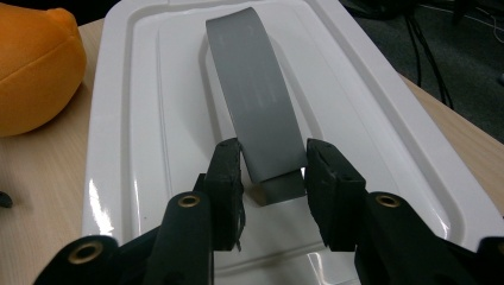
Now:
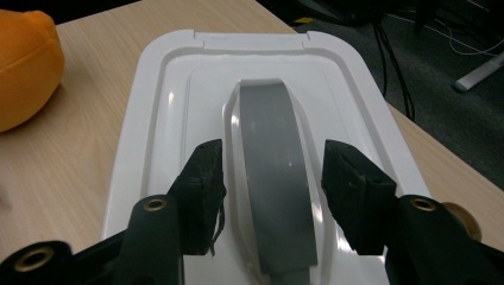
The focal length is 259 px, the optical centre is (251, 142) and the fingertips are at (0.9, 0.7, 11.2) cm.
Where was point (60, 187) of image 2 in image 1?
[80, 189]
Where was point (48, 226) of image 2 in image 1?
[67, 229]
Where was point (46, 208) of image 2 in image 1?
[66, 211]
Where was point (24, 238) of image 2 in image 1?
[44, 241]
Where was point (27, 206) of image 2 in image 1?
[48, 208]
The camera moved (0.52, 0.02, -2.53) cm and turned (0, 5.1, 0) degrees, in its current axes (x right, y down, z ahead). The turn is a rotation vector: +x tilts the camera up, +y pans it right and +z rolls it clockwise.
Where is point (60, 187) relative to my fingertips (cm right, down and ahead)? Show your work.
Match in image 1: (80, 189)
Lens distortion: small
With the camera's turn undone = (80, 189) rotated by (0, -5.1, 0) degrees = (45, 192)
Shift in x = 45 - 60 = -15 px
Pixels from centre = 45 - 251 = -206 px
Depth = (focal length × move right - pixels from centre × move ahead) / shift = (259 × 0.52 - (-206) × (-2.53)) / (-15) = (134.68 - 521.18) / (-15) = -386.5 / (-15) = 25.8 cm
Right of the camera ≈ -19.3 cm
Down from the camera ≈ 4.5 cm
From the fingertips = (right, down, depth) - fingertips = (-19.3, 4.5, 25.8) - (0.9, 0.7, 11.2) = (-20.2, 3.8, 14.6) cm
Would closing now pinch that exact spot? no
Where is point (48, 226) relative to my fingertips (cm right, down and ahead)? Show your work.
Match in image 1: (67, 229)
Lens distortion: small
With the camera's turn undone = (67, 229) rotated by (0, -5.1, 0) degrees = (30, 235)
Shift in x = 30 - 48 = -18 px
Pixels from centre = 30 - 251 = -221 px
Depth = (focal length × move right - pixels from centre × move ahead) / shift = (259 × 0.52 - (-221) × (-2.53)) / (-18) = (134.68 - 559.13) / (-18) = -424.45 / (-18) = 23.6 cm
Right of the camera ≈ -18.7 cm
Down from the camera ≈ 7.7 cm
From the fingertips = (right, down, depth) - fingertips = (-18.7, 7.7, 23.6) - (0.9, 0.7, 11.2) = (-19.6, 7.0, 12.4) cm
Would closing now pinch that exact spot? no
